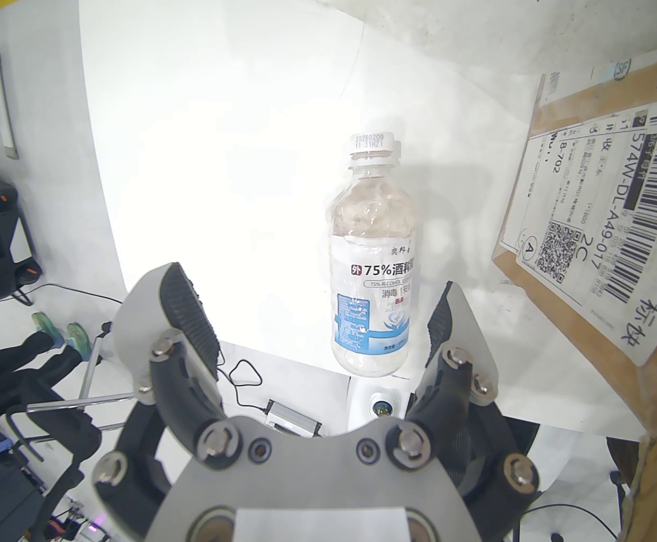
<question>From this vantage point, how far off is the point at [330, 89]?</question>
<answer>about 18.8 cm</answer>
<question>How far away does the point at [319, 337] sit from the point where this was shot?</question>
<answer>about 28.1 cm</answer>
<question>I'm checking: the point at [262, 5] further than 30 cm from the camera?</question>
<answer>nope</answer>
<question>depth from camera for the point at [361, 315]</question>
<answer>about 17.6 cm</answer>
